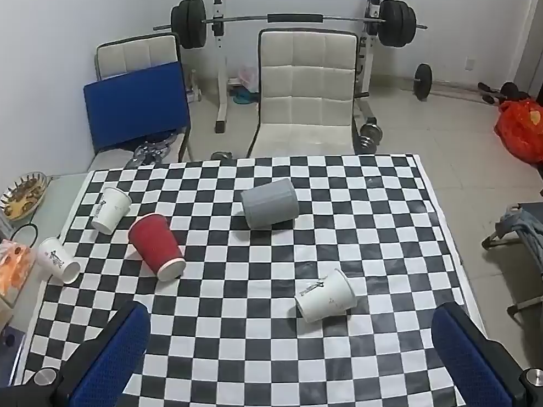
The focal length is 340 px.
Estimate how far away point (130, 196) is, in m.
0.765
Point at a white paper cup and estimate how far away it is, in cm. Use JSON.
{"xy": [114, 204], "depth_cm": 67.4}
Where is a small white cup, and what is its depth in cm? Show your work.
Position in the image: (334, 296)
Opposite edges: (302, 315), (350, 284)
Size in pixels = sqrt((350 - 302)^2 + (315 - 284)^2) = 57 px
Physical size: about 9.4 cm
Distance = focal length * physical size / size in pixels = 340 * 9.4 / 57 = 56.1 cm
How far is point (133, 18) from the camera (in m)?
1.635
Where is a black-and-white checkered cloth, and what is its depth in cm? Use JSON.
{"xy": [242, 388], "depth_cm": 48.9}
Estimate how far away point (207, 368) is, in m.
0.510
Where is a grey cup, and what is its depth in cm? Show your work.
Position in the image: (269, 204)
Opposite edges: (244, 212), (296, 197)
Size in pixels = sqrt((296 - 244)^2 + (212 - 197)^2) = 54 px
Physical size: about 10.6 cm
Distance = focal length * physical size / size in pixels = 340 * 10.6 / 54 = 66.7 cm
